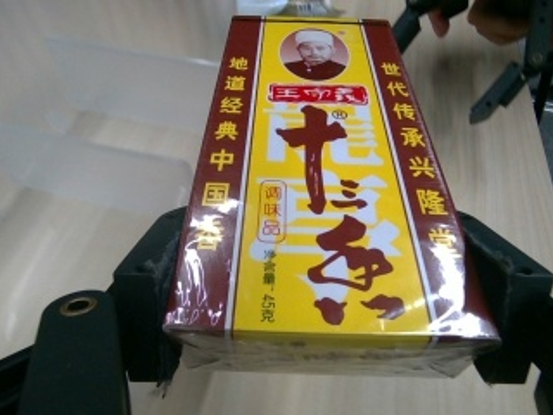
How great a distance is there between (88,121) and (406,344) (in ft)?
0.915

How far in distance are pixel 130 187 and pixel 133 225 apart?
2.9 centimetres

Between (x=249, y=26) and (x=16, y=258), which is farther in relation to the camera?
(x=16, y=258)

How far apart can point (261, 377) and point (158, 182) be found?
0.115 meters

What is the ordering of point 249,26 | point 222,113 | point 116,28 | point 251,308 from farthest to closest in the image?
1. point 116,28
2. point 249,26
3. point 222,113
4. point 251,308

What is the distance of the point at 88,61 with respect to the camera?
24.2 cm

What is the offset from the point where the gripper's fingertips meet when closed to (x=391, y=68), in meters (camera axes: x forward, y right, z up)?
(0.009, 0.027, 0.053)

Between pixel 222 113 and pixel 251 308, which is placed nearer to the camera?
pixel 251 308

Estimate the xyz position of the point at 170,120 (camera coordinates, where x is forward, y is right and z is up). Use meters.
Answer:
(0.274, -0.077, 0.063)

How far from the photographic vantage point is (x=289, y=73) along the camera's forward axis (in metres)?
0.118

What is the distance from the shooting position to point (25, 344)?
0.191 meters

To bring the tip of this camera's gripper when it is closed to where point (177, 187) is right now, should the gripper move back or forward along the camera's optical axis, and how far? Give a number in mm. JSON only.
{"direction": "forward", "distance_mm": 91}

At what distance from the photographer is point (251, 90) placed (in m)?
0.111

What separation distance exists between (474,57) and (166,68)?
28.0cm

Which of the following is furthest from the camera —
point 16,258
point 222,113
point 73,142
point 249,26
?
point 16,258

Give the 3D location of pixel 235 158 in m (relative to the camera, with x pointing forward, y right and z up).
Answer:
(0.092, -0.010, 0.012)

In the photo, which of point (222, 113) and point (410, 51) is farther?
point (410, 51)

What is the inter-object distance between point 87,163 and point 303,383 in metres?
0.162

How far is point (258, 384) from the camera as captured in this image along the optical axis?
18.5 cm

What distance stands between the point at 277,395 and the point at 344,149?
0.460ft

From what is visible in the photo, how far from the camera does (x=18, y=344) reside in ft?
0.625

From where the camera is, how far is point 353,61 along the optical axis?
0.125m

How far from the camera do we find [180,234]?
81mm

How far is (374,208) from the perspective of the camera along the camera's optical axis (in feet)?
0.271

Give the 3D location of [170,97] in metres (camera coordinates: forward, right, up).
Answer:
(0.255, -0.072, 0.074)

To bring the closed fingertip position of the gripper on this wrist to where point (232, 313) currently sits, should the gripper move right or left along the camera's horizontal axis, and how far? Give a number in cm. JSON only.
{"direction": "left", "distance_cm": 1.9}

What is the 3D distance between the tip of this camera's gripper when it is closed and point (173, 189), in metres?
0.116
